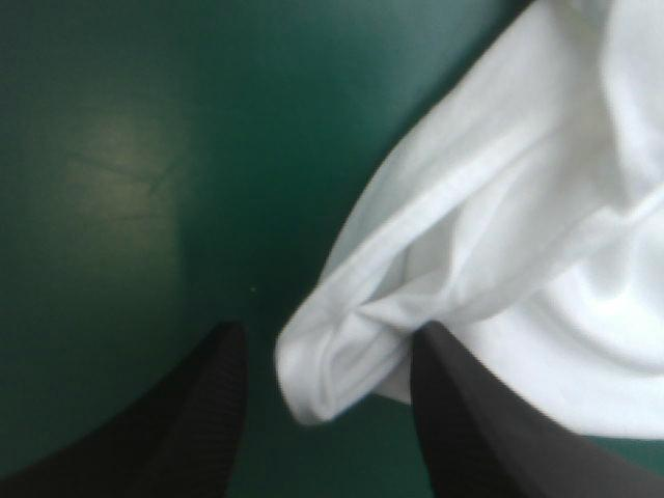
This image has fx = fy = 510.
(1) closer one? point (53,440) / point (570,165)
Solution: Looking at point (53,440) and point (570,165), the camera sits closer to point (570,165).
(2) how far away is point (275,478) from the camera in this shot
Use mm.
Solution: Point (275,478) lies at roughly 157mm from the camera.
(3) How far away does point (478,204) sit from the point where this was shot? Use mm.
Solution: Looking through the camera, point (478,204) is about 122mm away.
